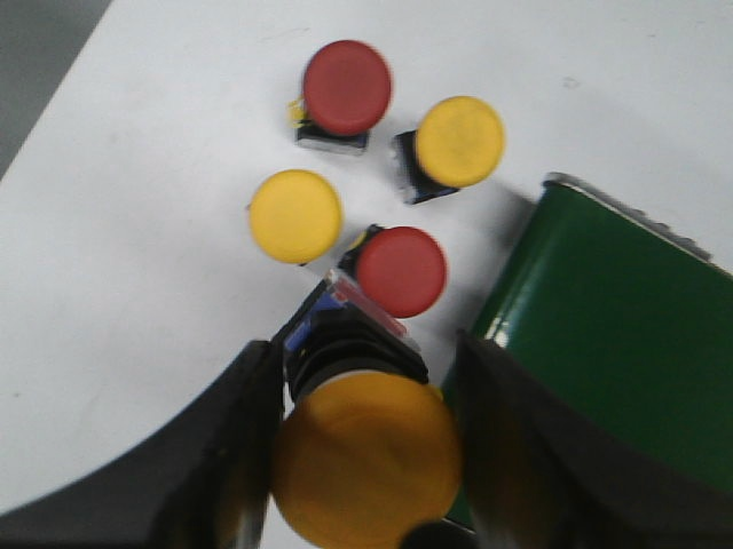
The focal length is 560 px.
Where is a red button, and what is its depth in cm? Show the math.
Location: (347, 80)
Opposite edges: (347, 40), (347, 135)
Size in pixels = 135 - 40 = 95 px
Actual size ≈ 3.8 cm
Distance = focal length · actual size / size in pixels = 560 · 3.8 / 95 = 22.4 cm
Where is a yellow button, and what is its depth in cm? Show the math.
Location: (296, 206)
Opposite edges: (296, 169), (296, 262)
Size in pixels = 262 - 169 = 93 px
Actual size ≈ 3.8 cm
Distance = focal length · actual size / size in pixels = 560 · 3.8 / 93 = 22.9 cm
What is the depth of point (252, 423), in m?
0.094
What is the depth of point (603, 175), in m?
0.327
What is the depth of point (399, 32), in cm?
30.9
